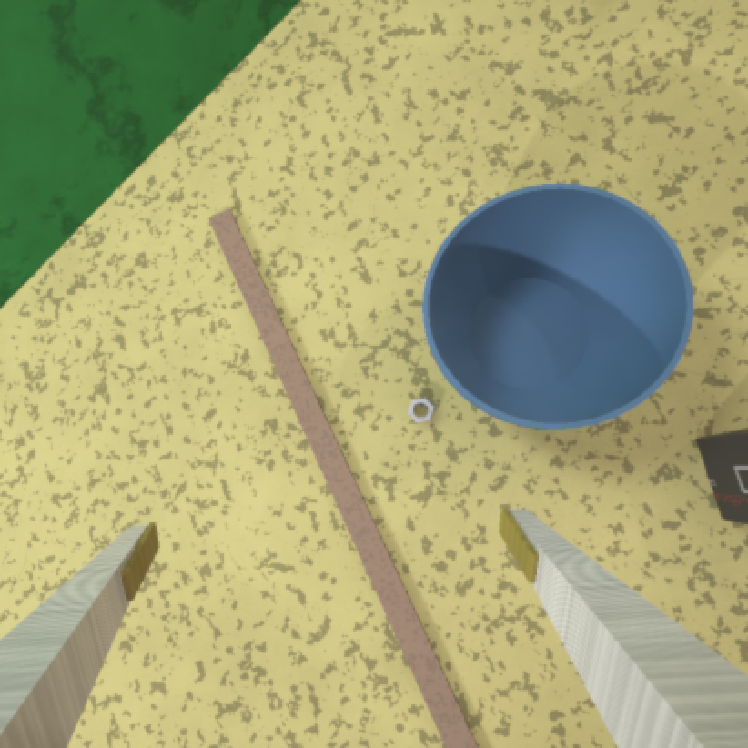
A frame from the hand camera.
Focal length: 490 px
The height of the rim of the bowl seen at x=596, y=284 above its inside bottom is 4 cm.
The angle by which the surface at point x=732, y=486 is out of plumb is 0 deg.
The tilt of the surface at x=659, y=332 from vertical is 15 deg.
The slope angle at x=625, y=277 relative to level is 63 deg.
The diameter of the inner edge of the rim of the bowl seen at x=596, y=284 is 8 cm.
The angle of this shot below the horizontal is 78 deg.
